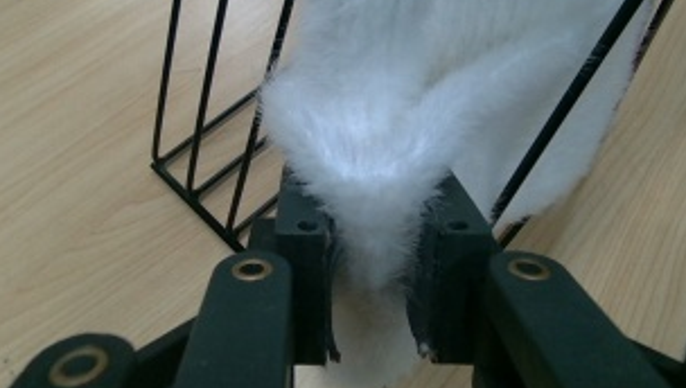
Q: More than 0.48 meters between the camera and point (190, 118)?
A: No
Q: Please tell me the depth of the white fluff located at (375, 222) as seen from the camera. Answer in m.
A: From the viewpoint of this photo, the white fluff located at (375, 222) is 0.086 meters away.
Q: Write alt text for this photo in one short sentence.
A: A black gripper holds fluffy white material beside a black wire frame on a wooden surface.
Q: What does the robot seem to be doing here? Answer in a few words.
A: Moving a furry item at a wire basket
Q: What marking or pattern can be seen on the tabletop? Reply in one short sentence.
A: The tabletop has a light wood grain pattern.
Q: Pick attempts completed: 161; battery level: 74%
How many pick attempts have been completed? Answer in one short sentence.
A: 161 pick attempts have been completed.
